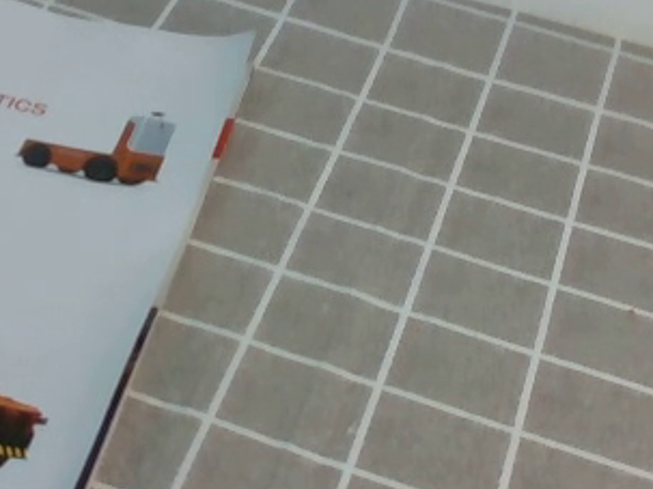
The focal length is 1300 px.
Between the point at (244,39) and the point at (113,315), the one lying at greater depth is the point at (244,39).
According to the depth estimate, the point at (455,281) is 48.8 centimetres from the camera.
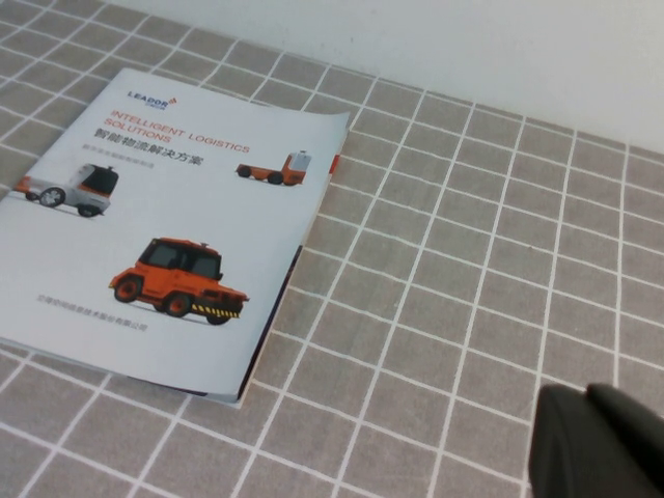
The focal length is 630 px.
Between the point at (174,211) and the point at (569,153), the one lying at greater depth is the point at (569,153).
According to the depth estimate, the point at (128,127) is 51.9 centimetres from the camera.
